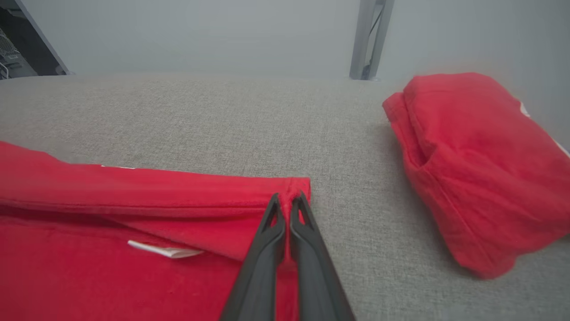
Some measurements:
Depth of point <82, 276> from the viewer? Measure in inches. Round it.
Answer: approx. 5 in
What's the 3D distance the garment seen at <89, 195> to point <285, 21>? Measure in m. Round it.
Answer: approx. 0.54 m
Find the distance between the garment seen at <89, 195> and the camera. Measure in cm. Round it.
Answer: approx. 15 cm
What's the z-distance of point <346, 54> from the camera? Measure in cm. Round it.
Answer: approx. 56 cm
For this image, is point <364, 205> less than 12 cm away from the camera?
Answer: no
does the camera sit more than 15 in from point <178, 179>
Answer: no
